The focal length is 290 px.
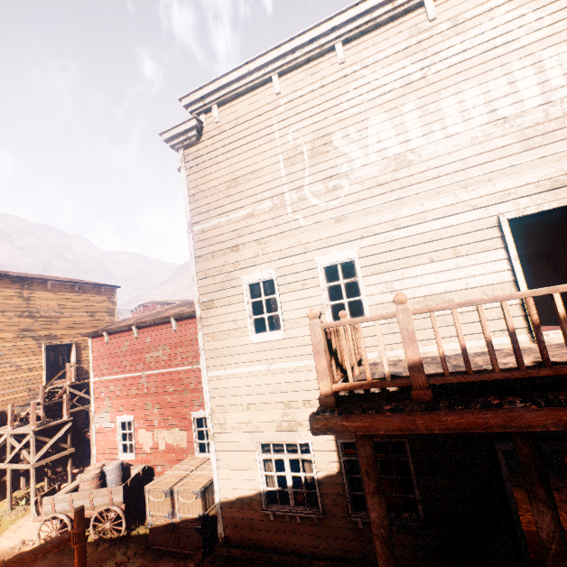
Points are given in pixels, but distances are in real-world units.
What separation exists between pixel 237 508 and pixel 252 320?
451 centimetres

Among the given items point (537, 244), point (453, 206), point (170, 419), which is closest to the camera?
point (453, 206)

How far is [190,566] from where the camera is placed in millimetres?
7433

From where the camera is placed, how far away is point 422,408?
9.10 ft

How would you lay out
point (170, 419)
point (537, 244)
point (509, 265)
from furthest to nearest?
1. point (170, 419)
2. point (537, 244)
3. point (509, 265)

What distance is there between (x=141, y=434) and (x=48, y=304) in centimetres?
1117

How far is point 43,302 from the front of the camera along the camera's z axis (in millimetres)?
17243

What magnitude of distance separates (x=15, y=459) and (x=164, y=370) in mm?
10624

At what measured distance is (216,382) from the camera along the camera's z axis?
7462 millimetres

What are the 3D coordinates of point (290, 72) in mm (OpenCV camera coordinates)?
(178, -5493, 7567)

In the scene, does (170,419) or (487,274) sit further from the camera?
(170,419)

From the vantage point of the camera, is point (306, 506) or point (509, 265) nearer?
point (509, 265)

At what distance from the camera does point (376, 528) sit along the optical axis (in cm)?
332

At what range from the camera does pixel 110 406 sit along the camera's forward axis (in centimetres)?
1269

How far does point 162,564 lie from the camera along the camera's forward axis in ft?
26.2

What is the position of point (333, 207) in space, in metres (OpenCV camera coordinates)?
(1.17, -1.78, 6.74)

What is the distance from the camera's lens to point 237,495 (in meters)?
6.92

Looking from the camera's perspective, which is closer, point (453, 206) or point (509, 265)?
point (509, 265)

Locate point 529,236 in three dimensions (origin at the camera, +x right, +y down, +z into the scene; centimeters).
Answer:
(713, -137, 835)

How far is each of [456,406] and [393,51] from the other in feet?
24.8

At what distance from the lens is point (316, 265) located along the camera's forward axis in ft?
22.2

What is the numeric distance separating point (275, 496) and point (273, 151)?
8460mm

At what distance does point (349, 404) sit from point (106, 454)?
1396cm
